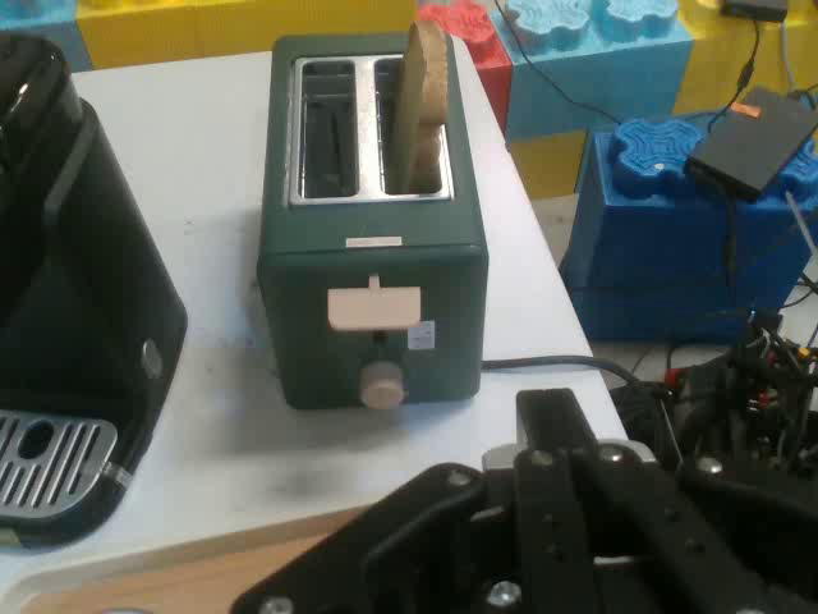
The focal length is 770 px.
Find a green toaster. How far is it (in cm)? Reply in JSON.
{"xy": [373, 274], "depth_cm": 42.1}
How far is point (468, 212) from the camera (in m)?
0.434
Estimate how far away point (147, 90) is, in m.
0.758
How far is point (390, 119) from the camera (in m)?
0.529
